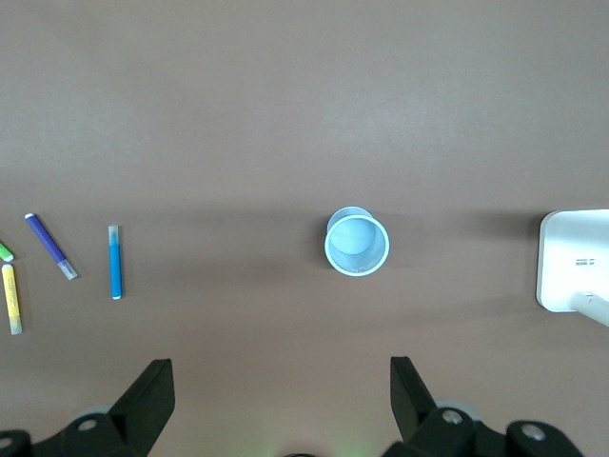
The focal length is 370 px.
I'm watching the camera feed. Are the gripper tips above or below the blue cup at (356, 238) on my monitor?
Below.
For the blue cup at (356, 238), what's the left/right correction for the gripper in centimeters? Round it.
Right: 10 centimeters.
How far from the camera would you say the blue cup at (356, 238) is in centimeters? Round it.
60 centimeters.
